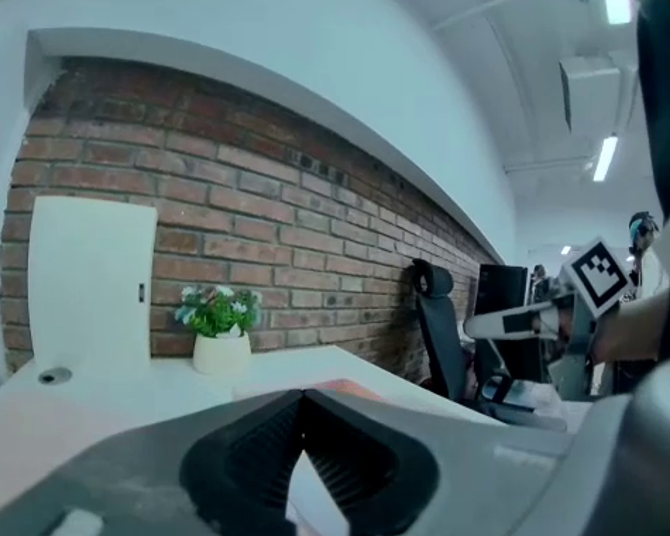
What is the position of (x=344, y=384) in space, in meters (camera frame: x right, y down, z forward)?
(0.021, 0.194, 0.330)

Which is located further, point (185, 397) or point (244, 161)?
point (244, 161)

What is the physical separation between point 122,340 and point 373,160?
945 millimetres

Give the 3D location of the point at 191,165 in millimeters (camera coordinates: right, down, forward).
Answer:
(-316, -240, 390)

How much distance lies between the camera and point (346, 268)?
2.353 feet

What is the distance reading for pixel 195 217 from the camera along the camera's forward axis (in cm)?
40.4

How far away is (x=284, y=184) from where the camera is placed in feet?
1.81

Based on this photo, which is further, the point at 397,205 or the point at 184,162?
the point at 397,205

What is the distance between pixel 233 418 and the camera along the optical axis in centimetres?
6.8

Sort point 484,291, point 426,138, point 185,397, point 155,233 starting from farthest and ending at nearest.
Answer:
point 484,291 > point 426,138 > point 155,233 > point 185,397

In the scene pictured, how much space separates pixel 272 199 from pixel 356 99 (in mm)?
376

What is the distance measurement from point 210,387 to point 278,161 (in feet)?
1.86

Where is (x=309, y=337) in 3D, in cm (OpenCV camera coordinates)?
(-7.4, 21.4, 62.4)

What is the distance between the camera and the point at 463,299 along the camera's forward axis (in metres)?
1.59

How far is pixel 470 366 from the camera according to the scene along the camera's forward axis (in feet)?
4.33

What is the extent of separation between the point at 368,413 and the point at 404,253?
0.93 metres

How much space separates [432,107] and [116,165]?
48.68 inches

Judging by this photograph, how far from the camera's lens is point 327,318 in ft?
2.20

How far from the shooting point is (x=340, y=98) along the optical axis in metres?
0.49

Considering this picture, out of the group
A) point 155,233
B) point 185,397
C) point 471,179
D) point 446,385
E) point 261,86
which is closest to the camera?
point 185,397

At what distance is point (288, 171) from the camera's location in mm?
560

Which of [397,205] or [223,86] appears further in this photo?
[397,205]

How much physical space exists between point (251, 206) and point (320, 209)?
0.22m
